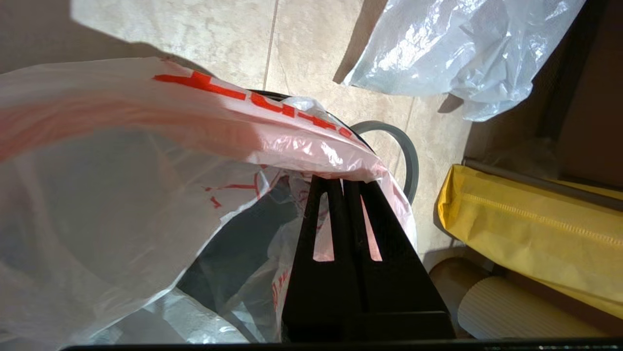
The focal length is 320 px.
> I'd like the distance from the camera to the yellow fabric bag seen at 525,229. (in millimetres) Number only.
586
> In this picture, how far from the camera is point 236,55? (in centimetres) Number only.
40.5
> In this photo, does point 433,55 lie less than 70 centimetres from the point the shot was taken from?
Yes.
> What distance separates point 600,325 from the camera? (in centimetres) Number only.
62.9
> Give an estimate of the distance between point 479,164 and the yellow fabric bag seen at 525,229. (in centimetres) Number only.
17.7
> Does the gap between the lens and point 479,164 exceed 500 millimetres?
Yes.
